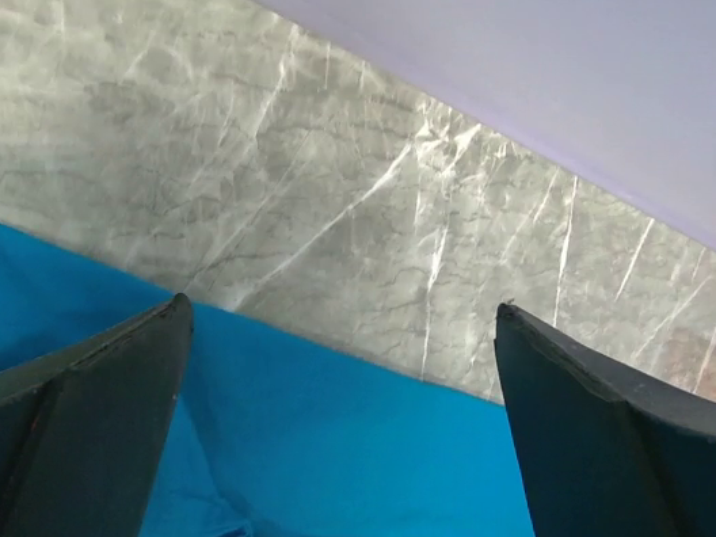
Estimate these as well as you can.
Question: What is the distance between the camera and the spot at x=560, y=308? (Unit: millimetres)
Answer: 322 millimetres

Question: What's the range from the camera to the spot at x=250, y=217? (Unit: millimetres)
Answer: 211 millimetres

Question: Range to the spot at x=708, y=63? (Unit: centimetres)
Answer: 18.2 centimetres

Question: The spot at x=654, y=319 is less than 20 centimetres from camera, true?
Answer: no

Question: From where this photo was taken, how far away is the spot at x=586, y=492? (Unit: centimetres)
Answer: 8.9 centimetres

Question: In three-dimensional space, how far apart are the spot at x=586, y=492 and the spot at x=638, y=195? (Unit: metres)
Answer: 0.306 metres

